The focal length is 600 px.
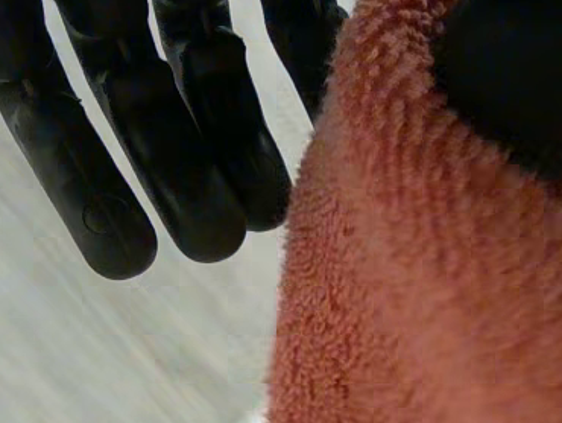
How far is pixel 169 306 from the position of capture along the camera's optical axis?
0.63 meters

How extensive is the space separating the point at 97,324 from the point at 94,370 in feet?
0.15

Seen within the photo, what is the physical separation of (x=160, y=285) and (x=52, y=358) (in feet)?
0.43

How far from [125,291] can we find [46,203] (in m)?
0.12

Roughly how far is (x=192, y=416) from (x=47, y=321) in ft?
0.59

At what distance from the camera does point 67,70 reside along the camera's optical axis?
64.6 cm

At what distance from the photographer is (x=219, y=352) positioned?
64.5 centimetres

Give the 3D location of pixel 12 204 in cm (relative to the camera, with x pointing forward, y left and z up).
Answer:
(59.3, 26.7, 0.6)

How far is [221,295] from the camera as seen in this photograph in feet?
2.16

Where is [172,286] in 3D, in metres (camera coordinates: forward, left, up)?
(0.639, 0.117, -0.082)

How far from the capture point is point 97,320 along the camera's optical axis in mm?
602

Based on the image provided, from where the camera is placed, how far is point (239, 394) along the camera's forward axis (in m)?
0.64

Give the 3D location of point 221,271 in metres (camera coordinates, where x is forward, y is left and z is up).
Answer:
(0.666, 0.067, -0.068)

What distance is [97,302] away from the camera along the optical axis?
60.6 cm

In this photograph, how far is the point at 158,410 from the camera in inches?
23.92

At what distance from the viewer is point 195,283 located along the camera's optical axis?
0.65 meters
